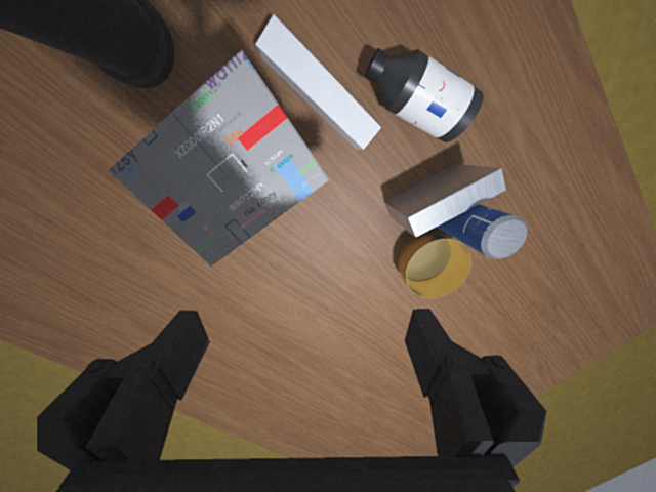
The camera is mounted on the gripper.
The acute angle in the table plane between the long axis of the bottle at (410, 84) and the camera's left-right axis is 24 deg.
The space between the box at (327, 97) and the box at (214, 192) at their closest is 34mm.
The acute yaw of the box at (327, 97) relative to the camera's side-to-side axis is 40 deg.
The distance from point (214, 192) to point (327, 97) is 214mm.
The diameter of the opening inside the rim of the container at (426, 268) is 104mm.
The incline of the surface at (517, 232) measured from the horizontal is 0 deg.
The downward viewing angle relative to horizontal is 67 deg.
